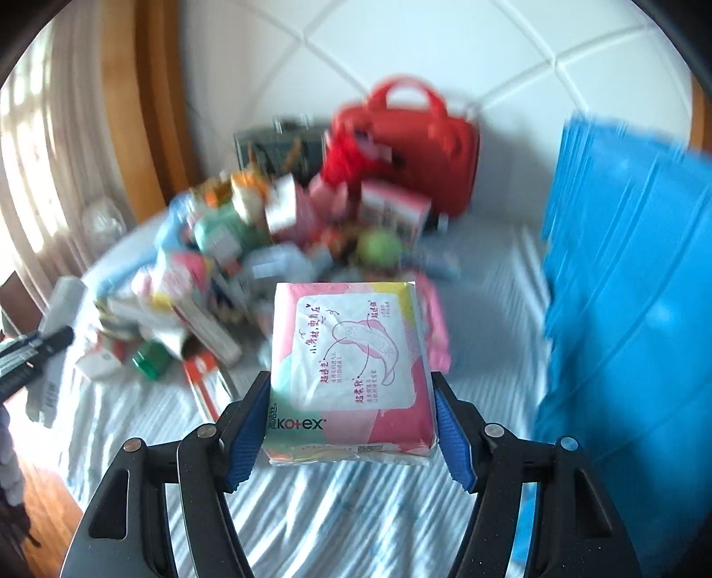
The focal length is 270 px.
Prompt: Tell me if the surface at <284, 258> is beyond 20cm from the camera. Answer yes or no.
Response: yes

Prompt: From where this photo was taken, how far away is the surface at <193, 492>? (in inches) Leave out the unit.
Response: 1.8

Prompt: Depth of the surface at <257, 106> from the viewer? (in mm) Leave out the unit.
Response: 595

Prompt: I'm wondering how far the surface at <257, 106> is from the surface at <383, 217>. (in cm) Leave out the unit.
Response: 53.7

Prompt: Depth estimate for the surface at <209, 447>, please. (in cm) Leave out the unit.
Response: 6.4

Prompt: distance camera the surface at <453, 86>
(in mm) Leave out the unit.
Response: 434

